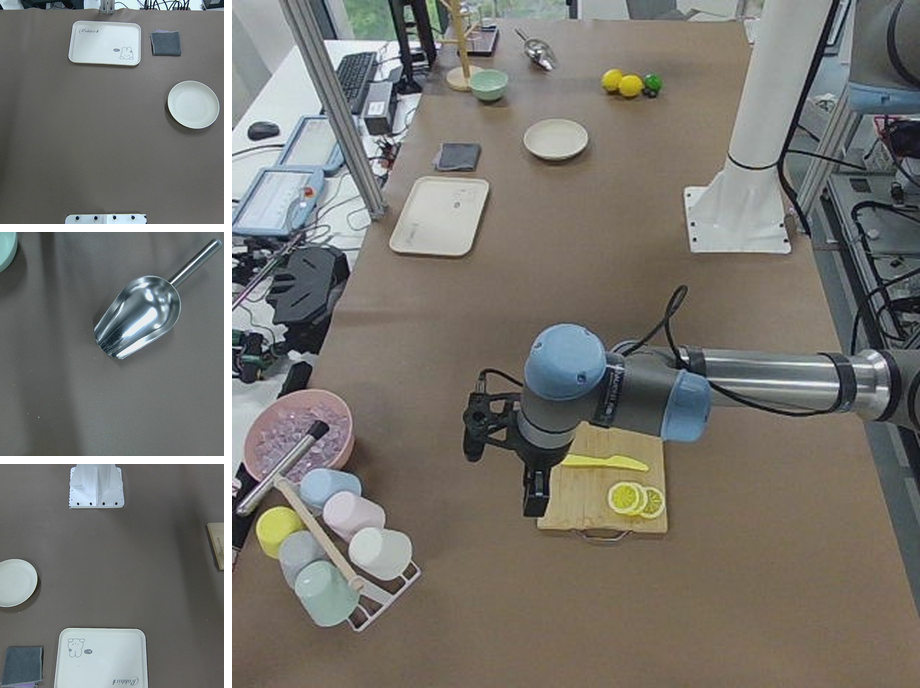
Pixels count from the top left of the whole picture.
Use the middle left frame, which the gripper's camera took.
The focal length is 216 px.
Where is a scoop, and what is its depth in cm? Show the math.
Position in the image: (138, 315)
Opposite edges: (142, 276), (179, 313)
Span in pixels = √((179 - 142)² + (313 - 276)²) = 52 px
True span ≈ 8.2 cm
Distance from the camera = focal length · true span / span in pixels = 216 · 8.2 / 52 = 34.1 cm
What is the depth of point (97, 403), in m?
0.381
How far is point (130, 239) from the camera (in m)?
0.385
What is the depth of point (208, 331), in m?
0.375
